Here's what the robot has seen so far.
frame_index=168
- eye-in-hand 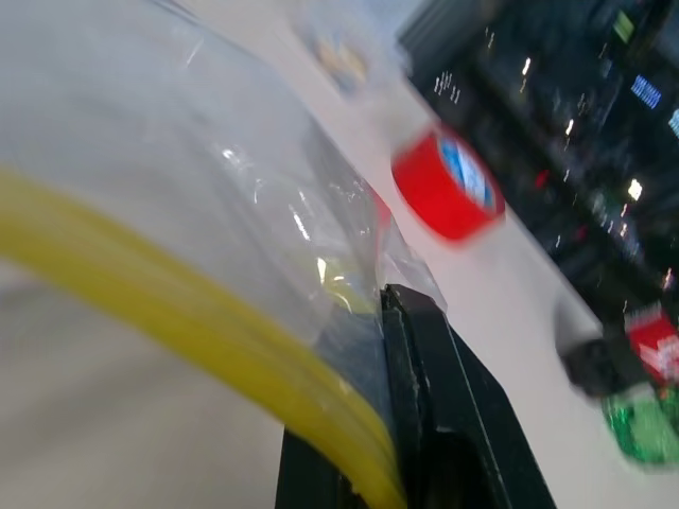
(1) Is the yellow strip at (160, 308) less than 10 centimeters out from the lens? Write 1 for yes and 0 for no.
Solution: 1
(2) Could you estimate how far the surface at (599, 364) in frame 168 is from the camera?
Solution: Approx. 37.7 centimeters
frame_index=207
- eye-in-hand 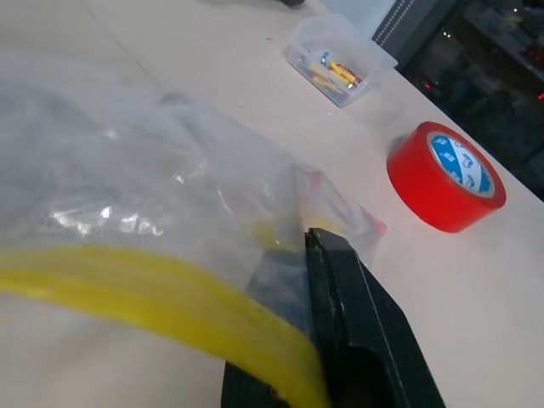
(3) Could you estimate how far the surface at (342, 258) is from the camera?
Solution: Approx. 7.4 centimeters
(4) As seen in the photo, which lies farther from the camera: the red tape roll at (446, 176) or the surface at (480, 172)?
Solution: The surface at (480, 172)
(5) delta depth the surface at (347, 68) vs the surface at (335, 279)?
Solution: Approx. 35.0 centimeters
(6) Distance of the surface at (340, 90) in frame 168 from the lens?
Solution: Approx. 40.9 centimeters
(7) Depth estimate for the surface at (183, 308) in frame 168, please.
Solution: Approx. 7.3 centimeters
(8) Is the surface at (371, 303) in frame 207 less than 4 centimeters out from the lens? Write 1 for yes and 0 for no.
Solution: 0
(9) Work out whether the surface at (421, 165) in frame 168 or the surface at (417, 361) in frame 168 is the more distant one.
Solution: The surface at (421, 165) in frame 168
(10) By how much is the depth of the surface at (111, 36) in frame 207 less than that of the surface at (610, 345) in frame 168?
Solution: 10.0 centimeters
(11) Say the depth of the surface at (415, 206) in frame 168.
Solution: Approx. 36.8 centimeters
